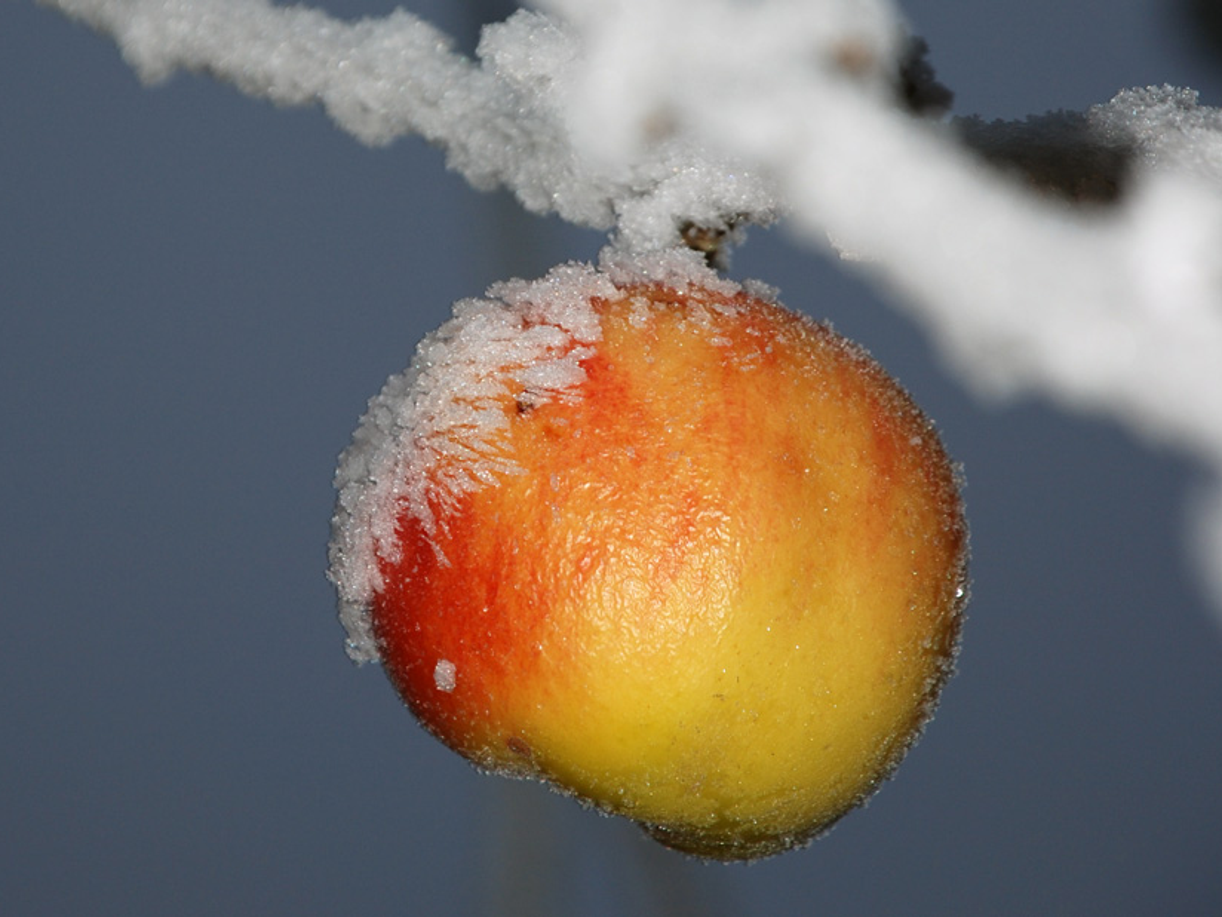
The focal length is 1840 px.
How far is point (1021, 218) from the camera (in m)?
0.170
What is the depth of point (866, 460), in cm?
18.4
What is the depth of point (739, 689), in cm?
17.8
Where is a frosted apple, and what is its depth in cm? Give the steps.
Position in the image: (656, 551)
Opposite edges: (371, 408), (936, 693)
Size in pixels = sqrt((936 - 371)^2 + (693 - 408)^2) = 633 px
Physical size ≈ 6.3 cm
Distance from the camera = focal length * physical size / size in pixels = 1840 * 6.3 / 633 = 18.3 cm
